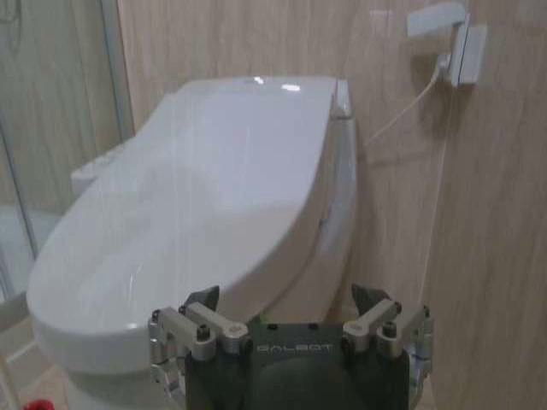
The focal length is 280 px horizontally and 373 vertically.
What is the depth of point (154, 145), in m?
0.510
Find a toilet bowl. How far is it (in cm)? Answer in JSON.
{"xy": [231, 192], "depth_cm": 38.5}
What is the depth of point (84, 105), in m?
0.897
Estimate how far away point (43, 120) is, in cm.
79.1
